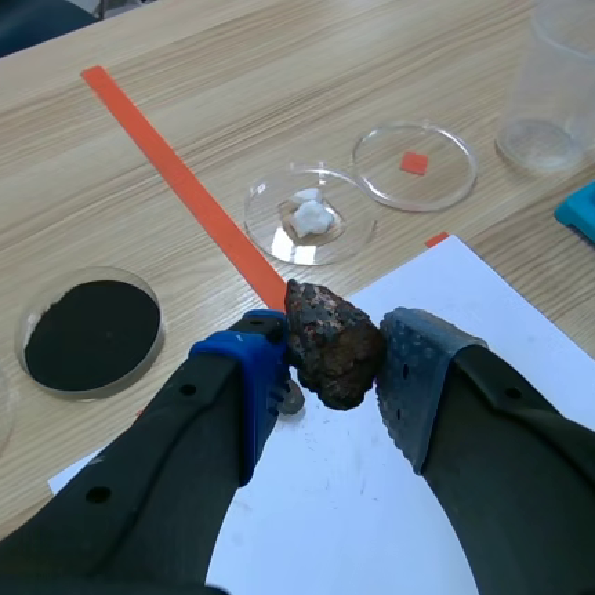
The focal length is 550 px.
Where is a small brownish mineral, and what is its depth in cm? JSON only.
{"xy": [336, 345], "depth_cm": 12.7}
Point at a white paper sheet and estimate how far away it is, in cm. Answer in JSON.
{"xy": [340, 562], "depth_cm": 26.5}
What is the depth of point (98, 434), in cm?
29.9
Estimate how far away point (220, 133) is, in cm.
42.5
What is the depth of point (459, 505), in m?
0.11
